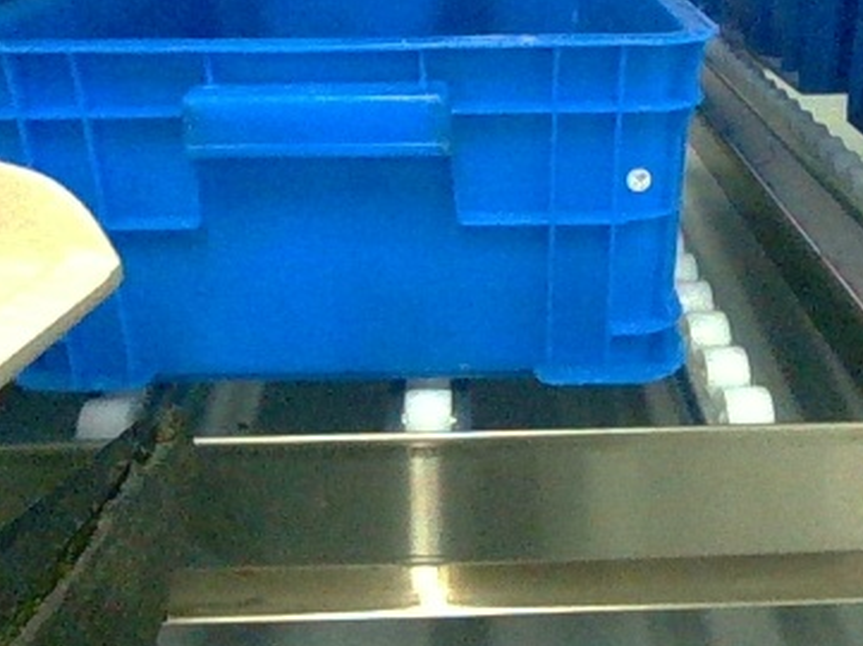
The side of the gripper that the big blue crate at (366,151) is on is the left.
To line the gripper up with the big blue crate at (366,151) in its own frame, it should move 6.3 centimeters to the left and 9.2 centimeters down.
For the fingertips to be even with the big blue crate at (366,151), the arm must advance 26.3 centimeters.
